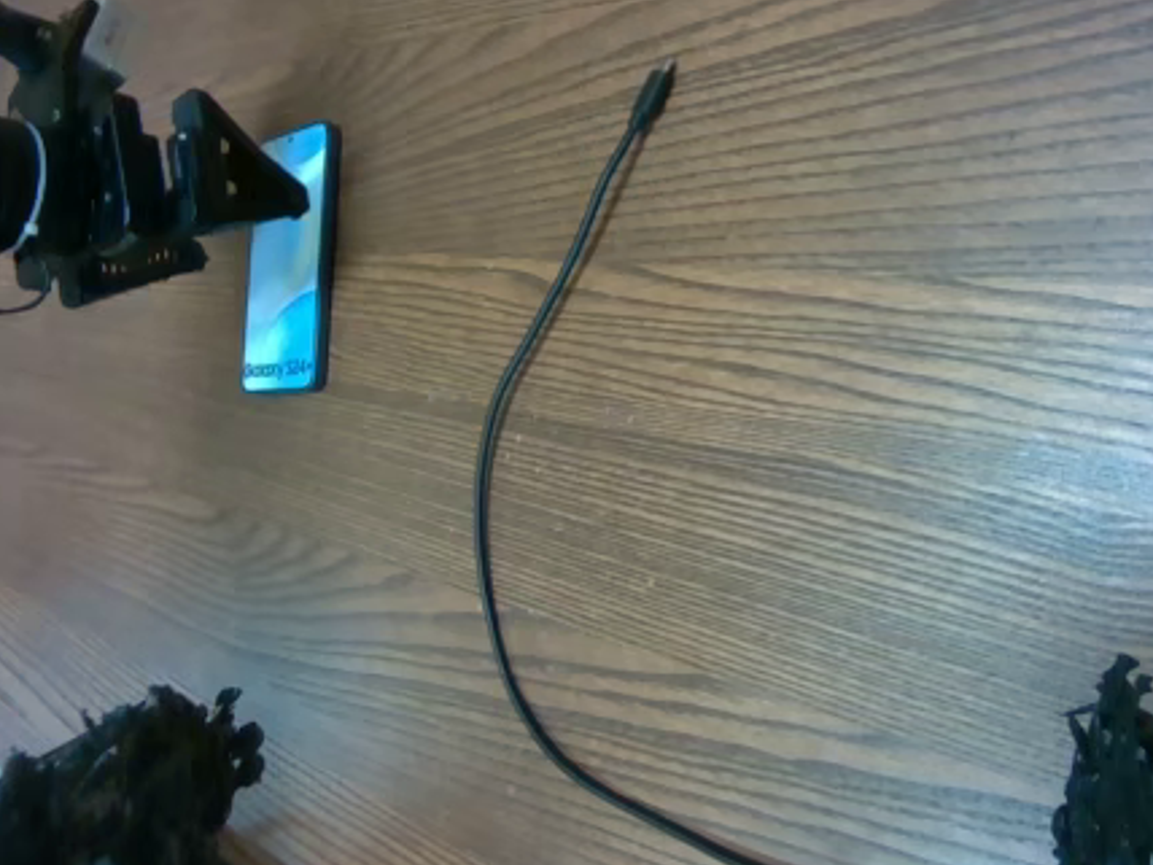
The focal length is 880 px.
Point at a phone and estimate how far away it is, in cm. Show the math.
Position in the image: (284, 367)
Edge pixels: (283, 391), (299, 127)
Apparent span = √((299 − 283)² + (391 − 127)²) = 264 px
Actual span ≈ 15.6 cm
Depth = focal length × actual span ÷ apparent span = 880 × 15.6 ÷ 264 = 52.0 cm
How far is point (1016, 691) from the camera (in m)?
0.286
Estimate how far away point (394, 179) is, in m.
0.479
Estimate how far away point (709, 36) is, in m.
0.372
